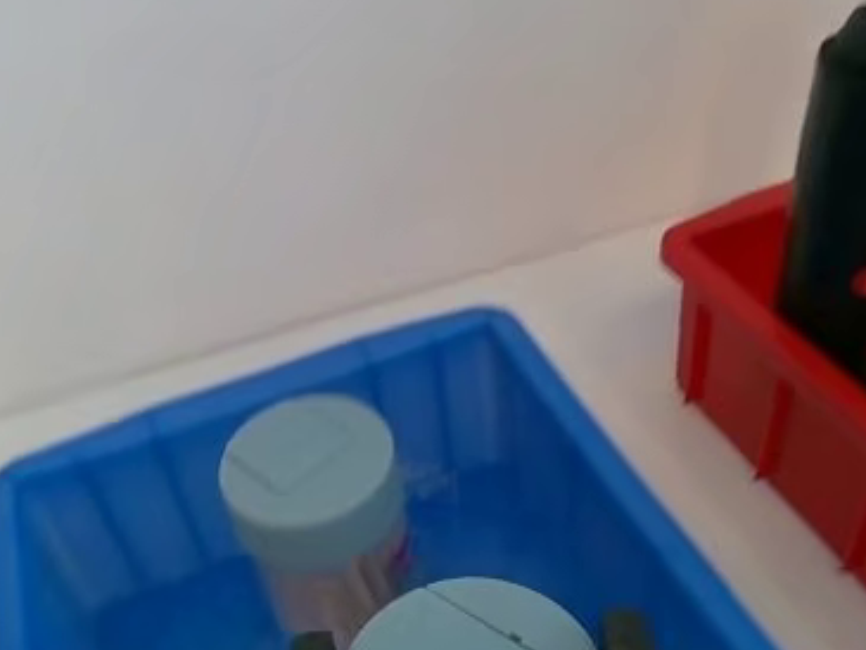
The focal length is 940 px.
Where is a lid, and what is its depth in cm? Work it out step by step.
Pixel: (309, 478)
Edge pixels: (292, 399), (330, 570)
Size in pixels = √((330 − 292)² + (570 − 399)²) = 175 px
Real size ≈ 5.0 cm
Distance = focal length × real size / size in pixels = 940 × 5.0 / 175 = 26.9 cm
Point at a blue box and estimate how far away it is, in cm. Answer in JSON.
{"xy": [134, 636], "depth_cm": 30.6}
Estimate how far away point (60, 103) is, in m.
0.332
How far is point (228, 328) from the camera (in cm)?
41.9
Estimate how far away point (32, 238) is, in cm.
35.9
